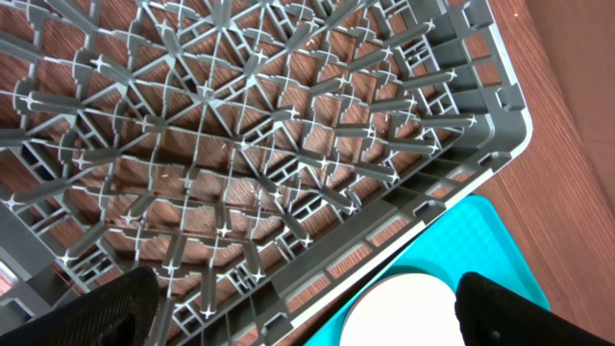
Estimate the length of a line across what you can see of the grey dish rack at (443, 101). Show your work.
Actual size: about 45.8 cm
Edges: (30, 172), (495, 172)
Apparent size = 495 - 30 = 465 px
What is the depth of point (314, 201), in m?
0.366
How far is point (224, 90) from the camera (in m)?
0.324
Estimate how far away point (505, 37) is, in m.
0.436
